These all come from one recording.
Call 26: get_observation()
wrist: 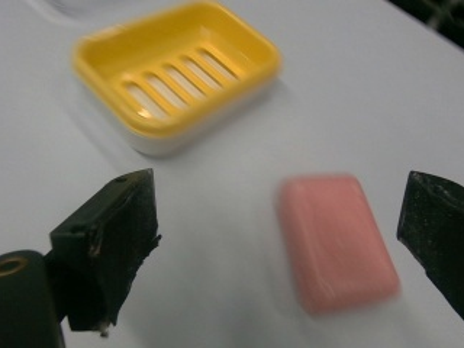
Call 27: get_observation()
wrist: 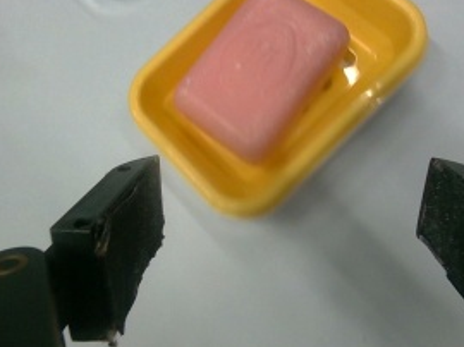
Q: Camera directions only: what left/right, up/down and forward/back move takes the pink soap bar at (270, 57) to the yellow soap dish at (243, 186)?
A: 13mm left, 59mm down and 8mm forward
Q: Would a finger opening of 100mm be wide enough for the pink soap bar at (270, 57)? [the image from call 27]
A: Yes
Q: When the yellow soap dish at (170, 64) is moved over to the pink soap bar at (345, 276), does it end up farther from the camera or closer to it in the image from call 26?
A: Closer
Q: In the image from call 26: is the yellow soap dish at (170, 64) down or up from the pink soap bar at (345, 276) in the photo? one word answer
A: Up
